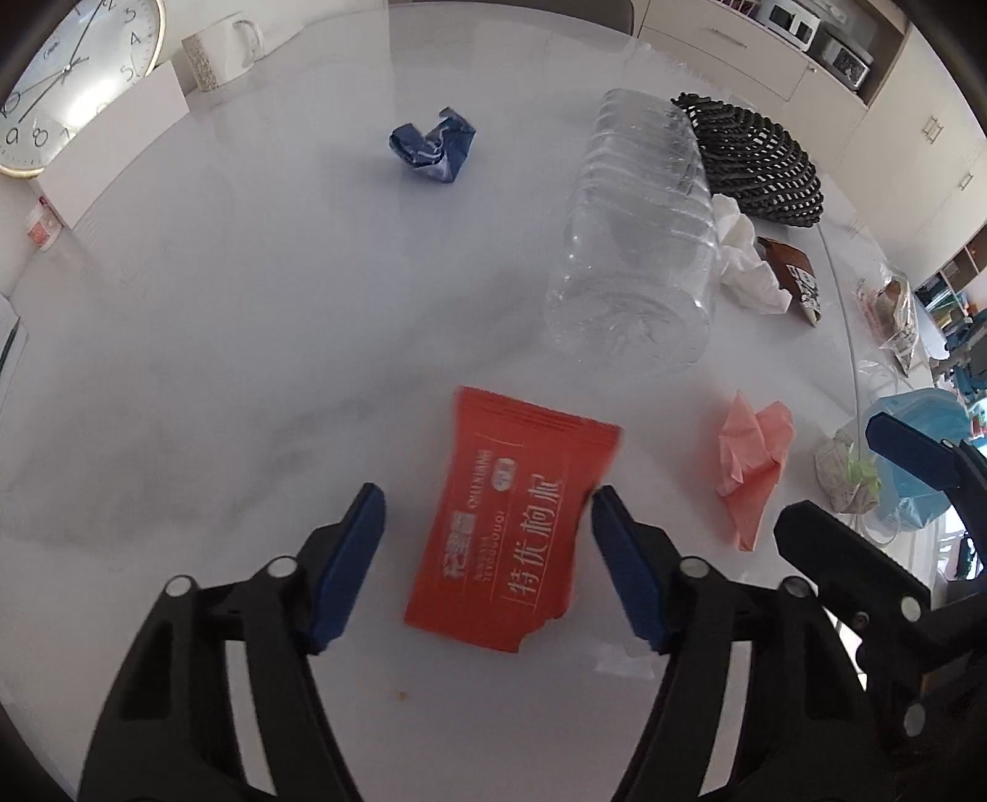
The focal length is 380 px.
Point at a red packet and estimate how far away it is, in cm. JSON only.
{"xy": [509, 525], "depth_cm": 10.8}
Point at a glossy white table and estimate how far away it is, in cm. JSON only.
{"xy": [260, 321], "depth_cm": 14.2}
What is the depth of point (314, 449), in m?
0.13
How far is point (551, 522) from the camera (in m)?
0.11
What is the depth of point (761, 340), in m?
0.16
